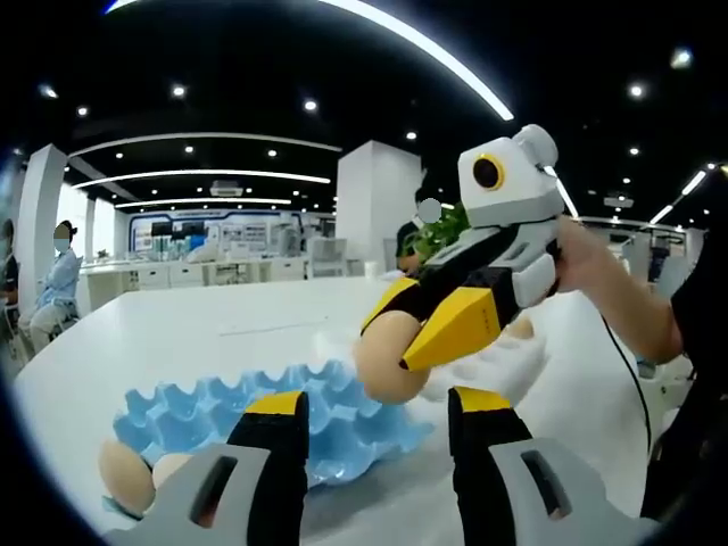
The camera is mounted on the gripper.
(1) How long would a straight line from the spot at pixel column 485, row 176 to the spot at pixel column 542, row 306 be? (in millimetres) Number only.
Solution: 663
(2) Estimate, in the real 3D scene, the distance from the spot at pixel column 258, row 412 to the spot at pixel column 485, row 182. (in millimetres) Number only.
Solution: 195
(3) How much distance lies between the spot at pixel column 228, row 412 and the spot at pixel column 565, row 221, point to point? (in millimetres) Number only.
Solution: 299
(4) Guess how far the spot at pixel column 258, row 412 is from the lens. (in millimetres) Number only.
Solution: 79
